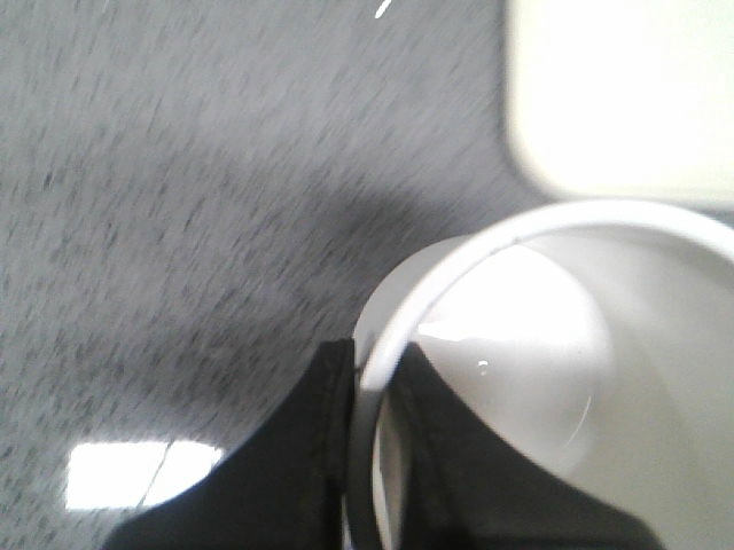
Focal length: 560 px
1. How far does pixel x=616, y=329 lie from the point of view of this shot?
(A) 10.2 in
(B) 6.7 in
B
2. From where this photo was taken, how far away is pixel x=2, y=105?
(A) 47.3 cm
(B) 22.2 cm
B
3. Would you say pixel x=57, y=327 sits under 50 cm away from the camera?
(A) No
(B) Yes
B
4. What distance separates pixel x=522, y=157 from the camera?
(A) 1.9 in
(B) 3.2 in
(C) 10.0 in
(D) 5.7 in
C
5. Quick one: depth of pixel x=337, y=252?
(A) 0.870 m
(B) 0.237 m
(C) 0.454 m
B
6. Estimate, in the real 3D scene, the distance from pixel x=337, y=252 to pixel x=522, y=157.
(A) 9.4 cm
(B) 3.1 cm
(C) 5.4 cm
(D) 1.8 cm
A
